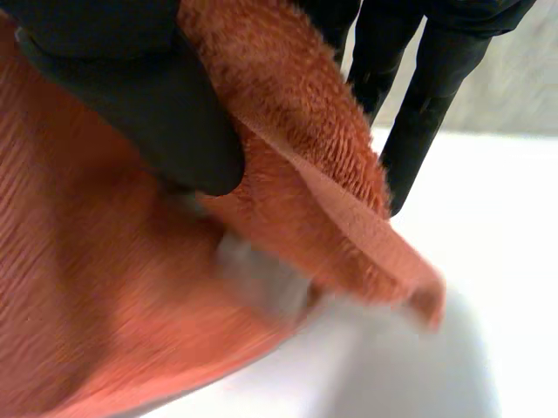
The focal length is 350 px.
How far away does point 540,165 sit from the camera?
36.9 cm

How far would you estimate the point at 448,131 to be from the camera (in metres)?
0.565

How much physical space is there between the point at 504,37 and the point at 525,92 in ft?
0.276

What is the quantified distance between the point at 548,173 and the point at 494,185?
2.93 inches

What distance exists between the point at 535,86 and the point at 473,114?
83mm

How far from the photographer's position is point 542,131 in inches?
19.56

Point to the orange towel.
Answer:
(305,200)

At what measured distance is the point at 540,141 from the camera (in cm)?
48.2

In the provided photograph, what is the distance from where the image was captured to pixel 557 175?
33.7 centimetres

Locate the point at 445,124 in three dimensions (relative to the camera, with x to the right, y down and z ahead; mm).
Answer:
(280, -136, 565)

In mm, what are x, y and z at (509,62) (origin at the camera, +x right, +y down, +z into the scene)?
(338, -208, 491)

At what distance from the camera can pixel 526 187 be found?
31.4cm

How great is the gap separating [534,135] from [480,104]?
8.8cm

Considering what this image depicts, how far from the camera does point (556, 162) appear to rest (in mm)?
378

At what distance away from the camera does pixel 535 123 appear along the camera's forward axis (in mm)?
498
